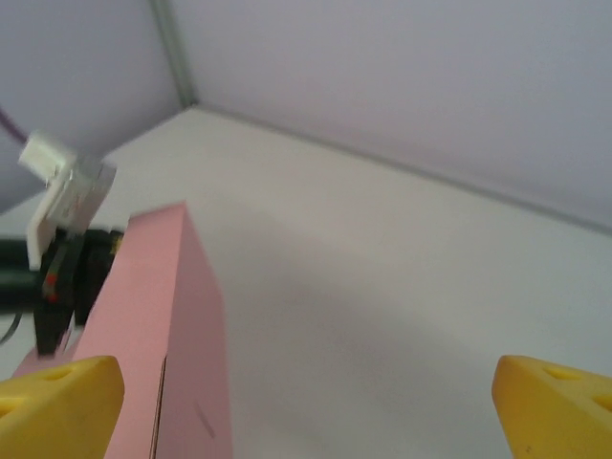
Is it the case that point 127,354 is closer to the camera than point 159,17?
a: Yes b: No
a

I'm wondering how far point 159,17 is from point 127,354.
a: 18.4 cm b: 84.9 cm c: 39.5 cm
b

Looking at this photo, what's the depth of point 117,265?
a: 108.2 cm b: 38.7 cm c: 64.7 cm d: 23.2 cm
d

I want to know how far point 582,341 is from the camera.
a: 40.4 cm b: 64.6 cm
a

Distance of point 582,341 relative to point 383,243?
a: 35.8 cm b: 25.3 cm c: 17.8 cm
b

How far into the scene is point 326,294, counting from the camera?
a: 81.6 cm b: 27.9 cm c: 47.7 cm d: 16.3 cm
c

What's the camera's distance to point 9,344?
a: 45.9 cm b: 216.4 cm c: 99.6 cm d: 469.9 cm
a

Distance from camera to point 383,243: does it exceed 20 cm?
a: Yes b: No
a

